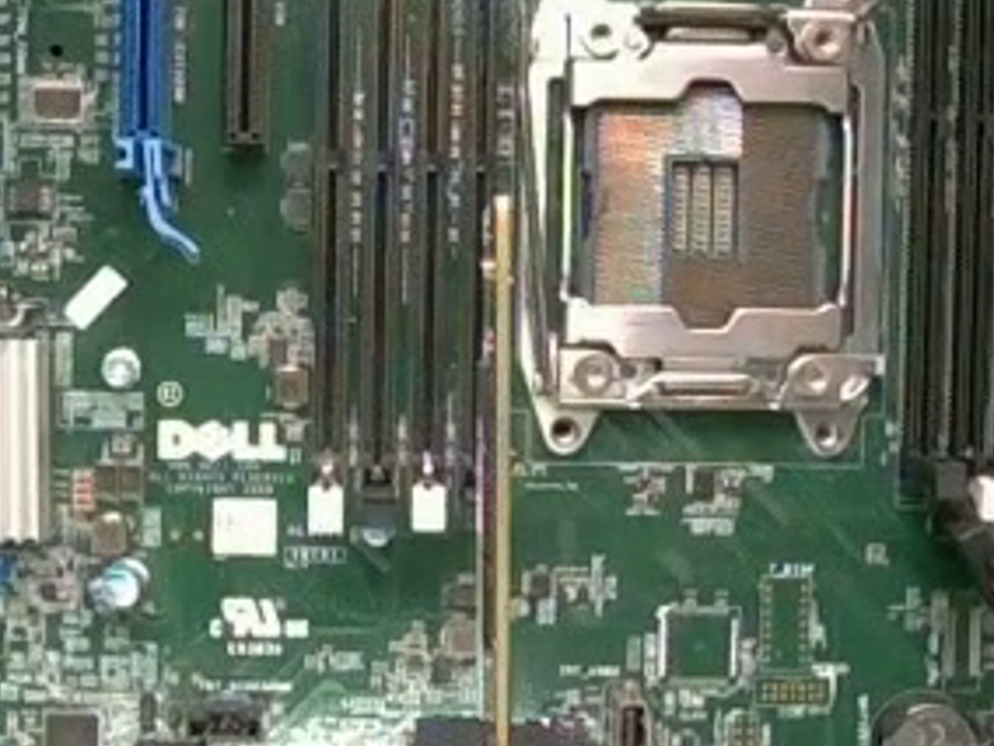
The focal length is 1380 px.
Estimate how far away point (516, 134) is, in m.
0.289
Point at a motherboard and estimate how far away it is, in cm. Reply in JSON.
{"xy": [484, 29], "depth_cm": 28.8}
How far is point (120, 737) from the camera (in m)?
0.292
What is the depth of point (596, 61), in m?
0.286
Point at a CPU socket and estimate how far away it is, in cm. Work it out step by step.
Location: (705, 183)
Opposite edges: (703, 5), (703, 411)
Size in the image = 411 - 5 = 406 px
Actual size ≈ 8.5 cm
Depth = focal length * actual size / size in the image = 1380 * 8.5 / 406 = 28.9 cm
